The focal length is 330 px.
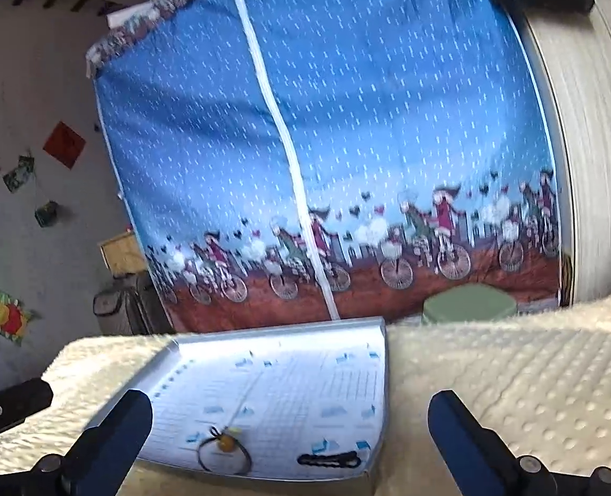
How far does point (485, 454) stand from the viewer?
0.061 meters

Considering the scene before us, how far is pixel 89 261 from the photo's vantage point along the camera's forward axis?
7.138 feet

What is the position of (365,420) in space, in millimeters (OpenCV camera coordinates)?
(61, 164, 282)

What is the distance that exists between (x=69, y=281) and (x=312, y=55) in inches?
87.72

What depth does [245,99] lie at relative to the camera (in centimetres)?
92.9

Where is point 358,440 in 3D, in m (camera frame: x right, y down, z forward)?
(0.051, 0.172, 0.257)

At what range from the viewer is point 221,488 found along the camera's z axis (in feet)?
0.739

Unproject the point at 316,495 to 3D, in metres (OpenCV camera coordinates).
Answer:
(0.012, 0.190, 0.201)

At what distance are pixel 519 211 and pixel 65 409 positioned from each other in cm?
113.3

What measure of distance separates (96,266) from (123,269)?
936 millimetres

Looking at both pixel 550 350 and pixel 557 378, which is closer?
pixel 557 378

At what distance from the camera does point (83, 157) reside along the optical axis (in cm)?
224.0

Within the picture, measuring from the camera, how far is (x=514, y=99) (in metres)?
0.712

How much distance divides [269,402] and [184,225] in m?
0.917

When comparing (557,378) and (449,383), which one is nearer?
(557,378)

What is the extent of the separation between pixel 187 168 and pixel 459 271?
37.04 inches

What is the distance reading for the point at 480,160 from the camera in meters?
0.774

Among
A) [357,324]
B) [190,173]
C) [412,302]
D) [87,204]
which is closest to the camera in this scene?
[357,324]

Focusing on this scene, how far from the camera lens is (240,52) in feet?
2.947

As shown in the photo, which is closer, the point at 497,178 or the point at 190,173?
the point at 497,178

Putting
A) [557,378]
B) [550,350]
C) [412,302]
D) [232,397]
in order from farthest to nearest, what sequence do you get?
[412,302]
[232,397]
[550,350]
[557,378]

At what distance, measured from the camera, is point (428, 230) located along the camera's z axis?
2.826 ft

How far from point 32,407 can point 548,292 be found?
1.192 meters
